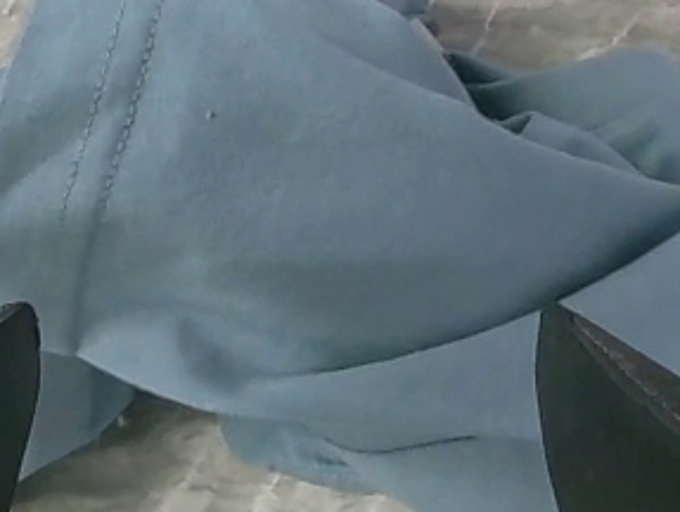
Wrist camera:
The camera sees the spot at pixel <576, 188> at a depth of 7.7 in.
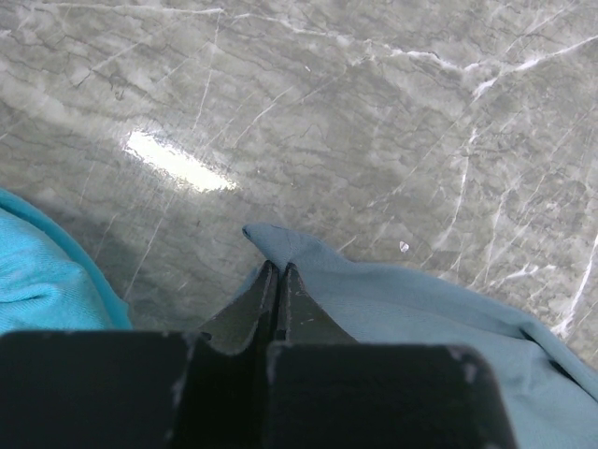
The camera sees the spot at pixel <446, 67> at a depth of 9.2 in.
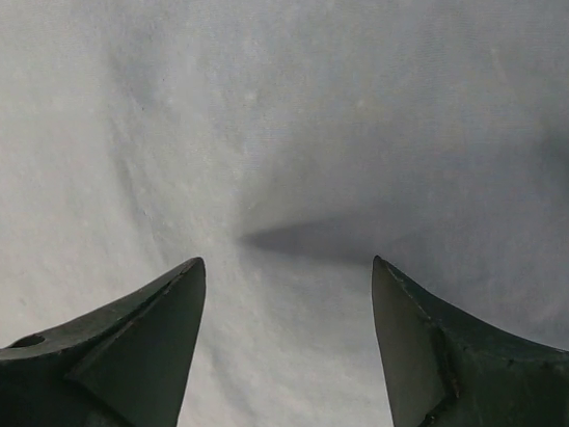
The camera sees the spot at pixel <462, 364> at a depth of 2.5 in.
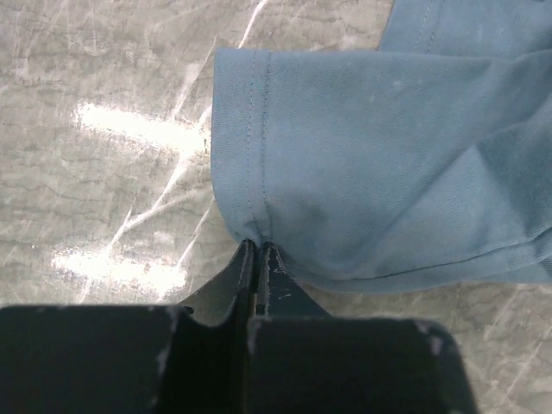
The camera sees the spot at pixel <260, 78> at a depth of 5.7 in.
